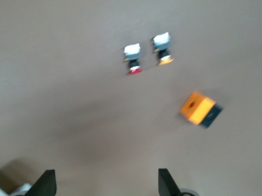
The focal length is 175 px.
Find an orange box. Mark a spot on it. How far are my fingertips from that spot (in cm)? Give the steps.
Where the fingertips would meet: pixel (107, 172), depth ≈ 16.4 cm
Orange box: pixel (197, 108), depth ≈ 47.4 cm
Ahead = object depth − fingertip depth = 47.4 − 16.4 = 31.0 cm
Right of the fingertips ≈ 22.7 cm
Down from the fingertips ≈ -6.0 cm
Total distance = √(ahead² + right² + down²) = √(31.0² + 22.7² + (-6.0)²) = 38.9 cm
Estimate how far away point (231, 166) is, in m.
0.624
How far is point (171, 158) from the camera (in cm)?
60.8
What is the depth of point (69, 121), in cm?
55.2
